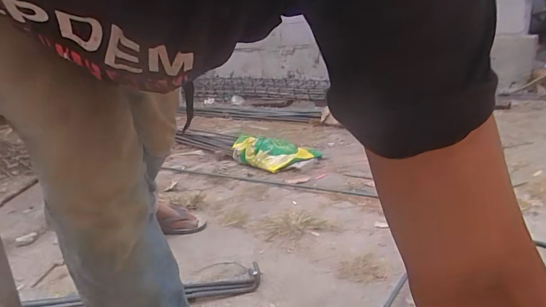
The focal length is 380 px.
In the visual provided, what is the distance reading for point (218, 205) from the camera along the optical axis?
52.13 inches

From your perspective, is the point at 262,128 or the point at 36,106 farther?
the point at 262,128

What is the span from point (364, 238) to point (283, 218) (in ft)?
0.884

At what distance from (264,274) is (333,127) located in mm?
1339

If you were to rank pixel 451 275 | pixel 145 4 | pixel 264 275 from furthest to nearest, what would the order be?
pixel 264 275 → pixel 145 4 → pixel 451 275

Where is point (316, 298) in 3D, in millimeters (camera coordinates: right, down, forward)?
(94, 315, 824)

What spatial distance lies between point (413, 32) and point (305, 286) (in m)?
0.713

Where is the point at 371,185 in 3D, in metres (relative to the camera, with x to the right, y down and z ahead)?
(0.346, 0.114, 1.330)

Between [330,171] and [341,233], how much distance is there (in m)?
0.540

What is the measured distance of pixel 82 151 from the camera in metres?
0.347

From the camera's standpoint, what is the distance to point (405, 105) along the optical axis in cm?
24.7

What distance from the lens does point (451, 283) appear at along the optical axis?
0.816ft

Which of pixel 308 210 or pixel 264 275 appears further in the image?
pixel 308 210

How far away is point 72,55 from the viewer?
11.17 inches

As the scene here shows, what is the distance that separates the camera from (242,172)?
5.298 feet

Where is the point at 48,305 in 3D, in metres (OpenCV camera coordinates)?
(-0.515, 0.348, 0.869)

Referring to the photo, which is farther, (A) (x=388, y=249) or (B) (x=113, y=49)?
(A) (x=388, y=249)

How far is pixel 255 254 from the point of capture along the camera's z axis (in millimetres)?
1001

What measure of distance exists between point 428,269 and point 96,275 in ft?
1.099

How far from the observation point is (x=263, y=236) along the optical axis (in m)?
1.089

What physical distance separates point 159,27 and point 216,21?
0.278 feet

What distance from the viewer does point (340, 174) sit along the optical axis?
1539mm

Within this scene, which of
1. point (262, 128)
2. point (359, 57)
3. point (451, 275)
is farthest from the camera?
point (262, 128)
